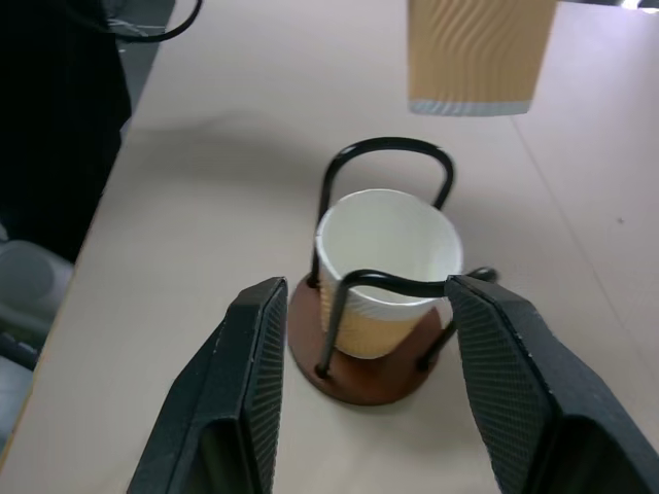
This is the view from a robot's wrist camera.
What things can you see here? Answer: There are two paper cups, a wire holder with a brown base, a pale table, a black cable and the gripper's two dark jaws.
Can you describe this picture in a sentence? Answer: A robot gripper's dark jaws are over a pale table near a paper cup sitting in a holder with a round brown base and black wire loops, while part of another tan cup shows at the top.
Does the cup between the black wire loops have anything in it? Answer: No, it looks empty.
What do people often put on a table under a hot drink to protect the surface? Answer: A coaster
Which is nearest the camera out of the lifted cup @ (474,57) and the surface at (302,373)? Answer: The lifted cup @ (474,57) sits closer.
